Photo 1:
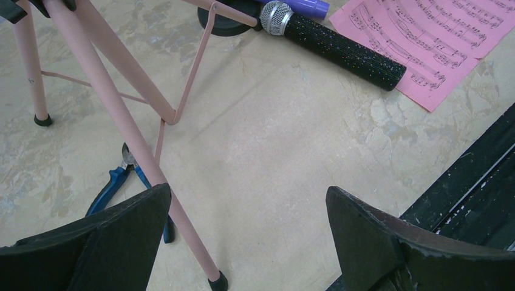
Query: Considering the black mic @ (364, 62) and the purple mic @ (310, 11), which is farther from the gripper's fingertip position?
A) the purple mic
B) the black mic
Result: A
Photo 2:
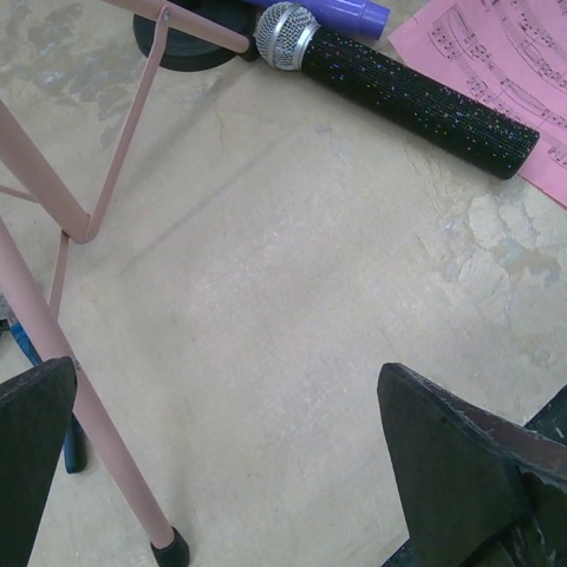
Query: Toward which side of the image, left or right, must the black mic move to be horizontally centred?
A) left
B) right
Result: A
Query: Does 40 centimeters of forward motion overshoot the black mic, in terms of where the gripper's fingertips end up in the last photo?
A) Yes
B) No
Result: A
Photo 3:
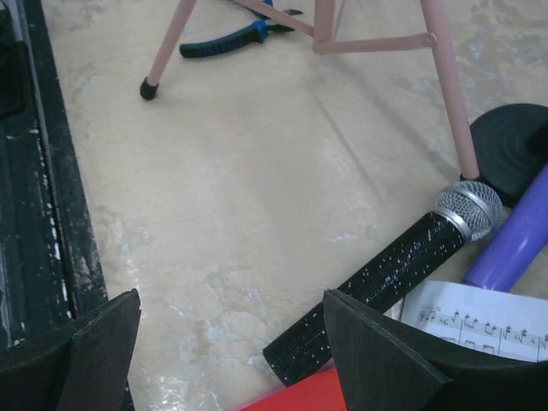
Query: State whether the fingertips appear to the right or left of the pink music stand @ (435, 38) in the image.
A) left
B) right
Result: A
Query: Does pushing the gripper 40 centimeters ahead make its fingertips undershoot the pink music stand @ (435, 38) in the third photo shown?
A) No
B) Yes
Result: A
